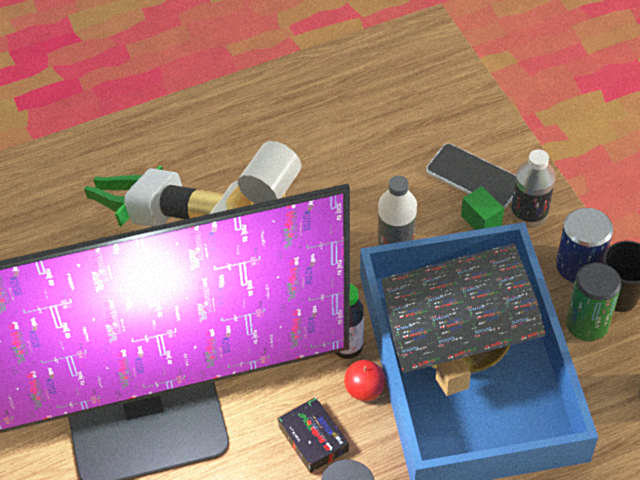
> Does the block located at 453,376 sit beyond the 10 ft mark from the camera?
no
> what depth is the point at 481,200 at
7.2 ft
> Depth reading at the can located at 593,301?
6.5 ft
> I need the actual distance from the can located at 593,301 to the box located at 313,434, not the on-screen one.
1.5 ft
> Please determine how far apart the block located at 453,376 and the bottle located at 533,190 are.
1.2 ft
> Quick one: depth of the box located at 313,434?
6.4 ft
